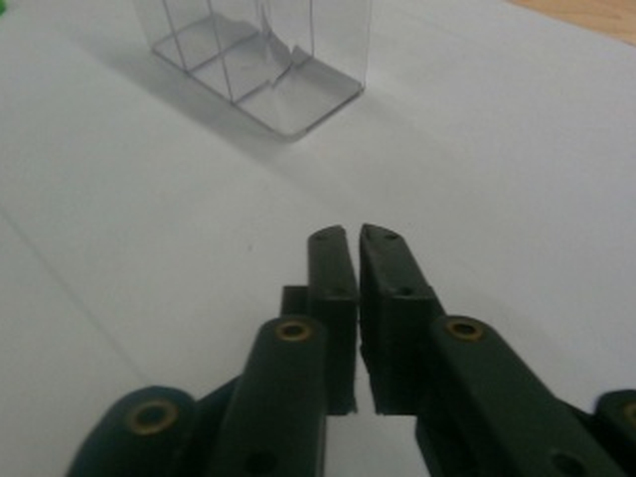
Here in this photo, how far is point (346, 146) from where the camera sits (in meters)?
0.207

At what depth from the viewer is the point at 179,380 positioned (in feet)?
0.478

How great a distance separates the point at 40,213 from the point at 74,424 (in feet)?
0.320

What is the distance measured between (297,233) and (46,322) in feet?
0.329

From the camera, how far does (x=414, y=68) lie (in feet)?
0.789

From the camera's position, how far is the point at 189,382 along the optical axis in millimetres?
145

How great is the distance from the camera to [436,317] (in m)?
0.076

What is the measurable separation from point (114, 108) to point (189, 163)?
0.213 feet

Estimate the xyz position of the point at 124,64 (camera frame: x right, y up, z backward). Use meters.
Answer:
(-0.114, 0.102, -0.251)

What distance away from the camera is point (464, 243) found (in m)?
0.175

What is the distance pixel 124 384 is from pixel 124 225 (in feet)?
0.228

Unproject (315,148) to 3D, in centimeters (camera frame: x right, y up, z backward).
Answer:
(-0.1, 4.3, -20.7)

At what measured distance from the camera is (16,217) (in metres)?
0.187

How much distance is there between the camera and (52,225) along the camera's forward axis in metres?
0.185

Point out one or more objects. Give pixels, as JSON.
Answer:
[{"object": "clear divided organizer", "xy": [261, 60]}]

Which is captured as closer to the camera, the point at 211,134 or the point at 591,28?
the point at 211,134

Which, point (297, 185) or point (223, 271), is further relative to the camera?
point (297, 185)

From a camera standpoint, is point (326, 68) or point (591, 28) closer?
point (326, 68)
